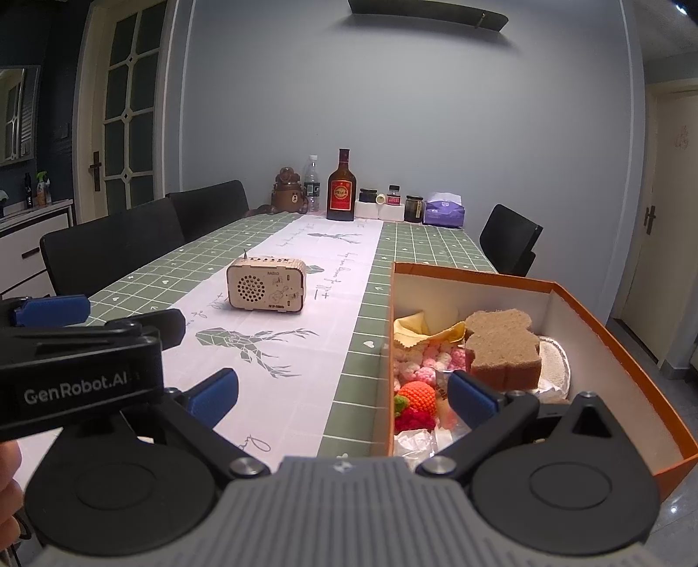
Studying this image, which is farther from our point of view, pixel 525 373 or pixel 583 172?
pixel 583 172

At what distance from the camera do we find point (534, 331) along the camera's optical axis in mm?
355

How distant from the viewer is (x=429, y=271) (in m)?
0.358

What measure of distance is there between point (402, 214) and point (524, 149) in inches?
22.17

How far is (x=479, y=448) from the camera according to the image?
0.062 metres

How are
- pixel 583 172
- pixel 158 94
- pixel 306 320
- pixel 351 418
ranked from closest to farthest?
pixel 351 418, pixel 306 320, pixel 583 172, pixel 158 94

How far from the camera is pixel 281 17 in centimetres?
95.4

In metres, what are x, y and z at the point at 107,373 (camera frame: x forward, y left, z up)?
(0.069, 0.064, -0.021)

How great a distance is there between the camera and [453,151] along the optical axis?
1.089 meters

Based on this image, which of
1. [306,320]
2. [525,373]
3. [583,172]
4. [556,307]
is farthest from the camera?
[583,172]

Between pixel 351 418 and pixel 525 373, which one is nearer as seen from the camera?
pixel 525 373

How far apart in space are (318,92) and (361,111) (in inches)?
7.31

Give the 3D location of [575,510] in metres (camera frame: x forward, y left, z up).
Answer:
(0.036, -0.040, -0.037)

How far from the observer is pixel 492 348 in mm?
273

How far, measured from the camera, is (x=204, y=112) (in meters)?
1.159

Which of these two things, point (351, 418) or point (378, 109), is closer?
point (351, 418)

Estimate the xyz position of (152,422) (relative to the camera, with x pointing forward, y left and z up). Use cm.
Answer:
(7.8, 5.6, -3.7)

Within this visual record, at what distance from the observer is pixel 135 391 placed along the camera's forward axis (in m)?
0.078

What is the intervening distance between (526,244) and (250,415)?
0.684 meters

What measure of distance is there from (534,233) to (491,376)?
1.806 ft

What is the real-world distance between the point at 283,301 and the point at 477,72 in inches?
44.63

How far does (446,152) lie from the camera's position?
109.5 centimetres

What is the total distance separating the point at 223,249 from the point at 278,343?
16.92 inches
